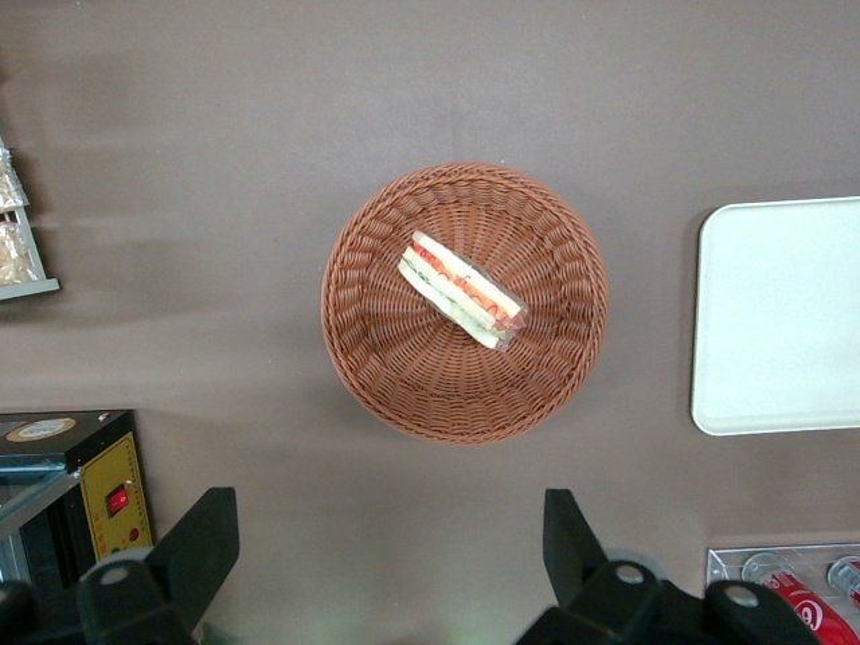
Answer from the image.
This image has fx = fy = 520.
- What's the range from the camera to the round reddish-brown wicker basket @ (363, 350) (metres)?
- 0.576 m.
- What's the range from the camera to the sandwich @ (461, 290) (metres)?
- 0.486 m.
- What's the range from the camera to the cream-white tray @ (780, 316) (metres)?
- 0.585 m.
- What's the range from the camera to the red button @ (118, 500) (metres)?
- 0.589 m.
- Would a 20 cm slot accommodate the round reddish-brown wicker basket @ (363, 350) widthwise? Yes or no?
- No.
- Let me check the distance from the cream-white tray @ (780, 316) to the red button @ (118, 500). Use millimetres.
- 778 mm.
